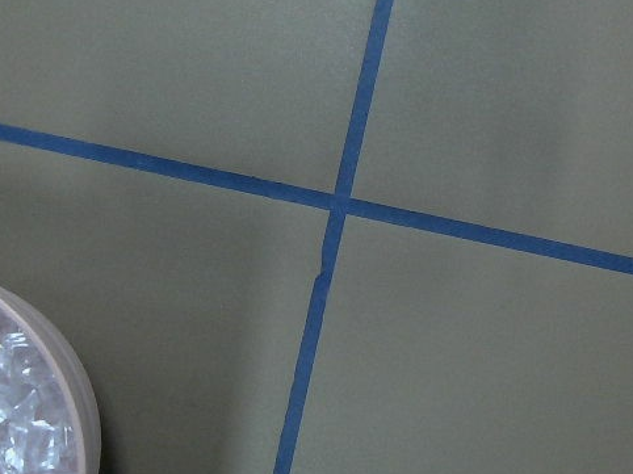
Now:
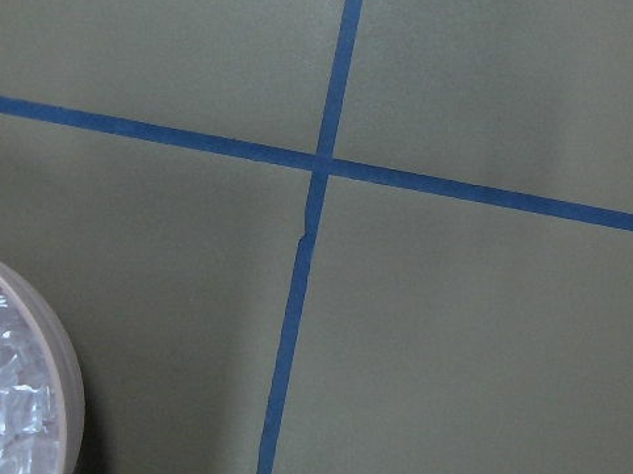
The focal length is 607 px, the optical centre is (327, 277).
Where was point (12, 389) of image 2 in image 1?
[30, 425]
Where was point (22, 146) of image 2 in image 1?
[43, 178]
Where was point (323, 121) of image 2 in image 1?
[342, 161]
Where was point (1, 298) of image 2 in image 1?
[21, 336]
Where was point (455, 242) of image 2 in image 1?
[469, 284]
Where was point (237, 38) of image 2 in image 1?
[258, 77]
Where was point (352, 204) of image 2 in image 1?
[369, 243]
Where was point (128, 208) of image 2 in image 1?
[146, 242]
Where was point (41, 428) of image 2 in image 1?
[58, 464]
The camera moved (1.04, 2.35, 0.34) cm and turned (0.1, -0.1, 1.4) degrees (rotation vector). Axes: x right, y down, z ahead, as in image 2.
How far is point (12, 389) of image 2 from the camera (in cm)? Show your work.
Match in image 1: (30, 425)
Lens distortion: small
Without the rotation = (30, 425) rotated by (-0.1, 0.1, -1.4) degrees = (35, 433)
Parallax in y = 433 - 389 = 44 px
Pixels from centre = 433 - 277 = 156 px
Depth = (focal length * move down - pixels from centre * move ahead) / parallax = (607 * 2.35 - 156 * 0.34) / 44 = (1426.45 - 53.04) / 44 = 1373.41 / 44 = 31.2 cm
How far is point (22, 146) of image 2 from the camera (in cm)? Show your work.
Match in image 1: (43, 178)
Lens distortion: small
Without the rotation = (43, 178) rotated by (-0.1, 0.1, -1.4) degrees = (42, 186)
Parallax in y = 186 - 146 = 40 px
Pixels from centre = 186 - 277 = -91 px
Depth = (focal length * move down - pixels from centre * move ahead) / parallax = (607 * 2.35 - (-91) * 0.34) / 40 = (1426.45 - (-30.94)) / 40 = 1457.39 / 40 = 36.4 cm
